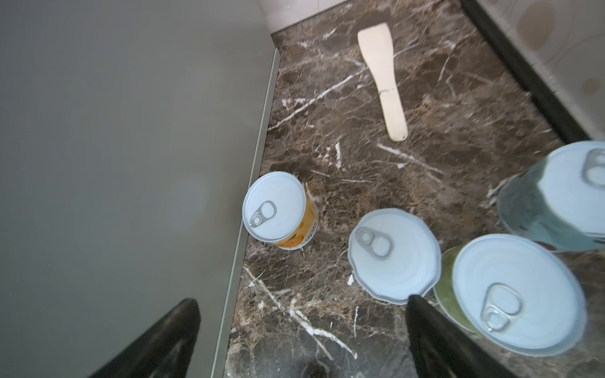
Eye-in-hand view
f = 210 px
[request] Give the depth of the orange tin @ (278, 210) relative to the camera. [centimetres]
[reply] 23.3 centimetres.
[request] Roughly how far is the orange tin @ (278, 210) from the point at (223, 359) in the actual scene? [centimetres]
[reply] 17.8 centimetres.
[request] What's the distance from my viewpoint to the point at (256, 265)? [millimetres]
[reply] 280 millimetres.
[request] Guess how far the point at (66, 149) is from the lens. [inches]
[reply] 4.8 inches.
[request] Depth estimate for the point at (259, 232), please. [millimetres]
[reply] 229 millimetres.
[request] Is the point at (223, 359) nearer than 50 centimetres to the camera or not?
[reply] Yes.
